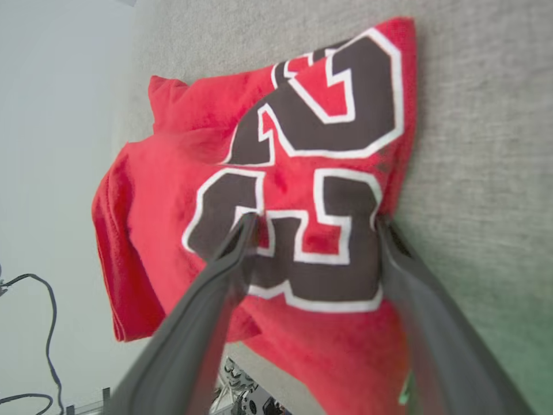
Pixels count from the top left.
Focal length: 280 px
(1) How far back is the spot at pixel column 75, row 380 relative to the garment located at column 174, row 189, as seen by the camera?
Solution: Just about 67.7 cm.
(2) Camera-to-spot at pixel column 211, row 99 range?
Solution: The spot at pixel column 211, row 99 sits about 16.1 cm away.
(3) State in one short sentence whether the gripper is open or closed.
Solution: The gripper is open, with a gap between its two fingers.
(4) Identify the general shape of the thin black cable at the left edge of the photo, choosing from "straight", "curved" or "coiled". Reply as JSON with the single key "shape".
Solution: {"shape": "curved"}
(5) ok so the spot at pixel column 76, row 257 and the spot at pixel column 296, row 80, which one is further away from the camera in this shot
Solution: The spot at pixel column 76, row 257 sits farther back.
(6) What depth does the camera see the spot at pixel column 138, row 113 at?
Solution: Depth: 34.6 cm.
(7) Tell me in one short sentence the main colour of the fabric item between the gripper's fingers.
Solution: The fabric is mainly red.
